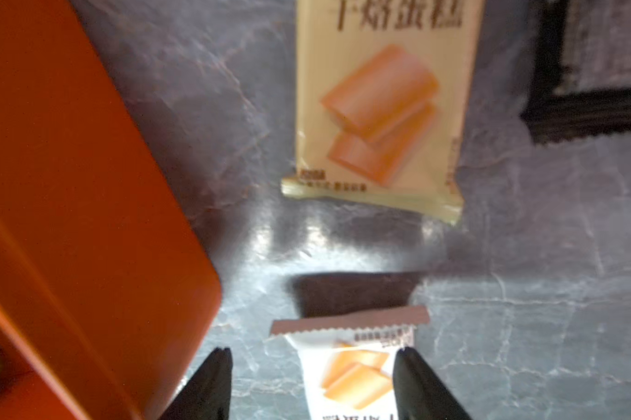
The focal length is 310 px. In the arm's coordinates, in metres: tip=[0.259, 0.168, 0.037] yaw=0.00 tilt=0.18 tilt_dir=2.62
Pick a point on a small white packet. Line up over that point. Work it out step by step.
Small white packet: pixel (346, 346)
Spot straight below the gripper: (317, 330)
Offset right in the picture ≈ 0.010 m
Offset up in the picture ≈ -0.005 m
Picture right, in the arm's axes = (cos(yaw), sin(yaw)) = (cos(0.00), sin(0.00)) = (1.000, 0.000)
Picture up, in the arm's axes = (-sin(yaw), cos(yaw)) = (0.000, 1.000)
Move = offset right × picture right + offset up × picture up = 0.010 × (1.000, 0.000) + (-0.005) × (0.000, 1.000) = (0.010, -0.005) m
Target = tip + move = (0.259, 0.168) + (0.010, -0.005) = (0.269, 0.163) m
Distance to move = √(0.010² + (-0.005)²) = 0.011 m
Lined up before moving (within 0.02 m)? 0.011 < 0.02, so yes
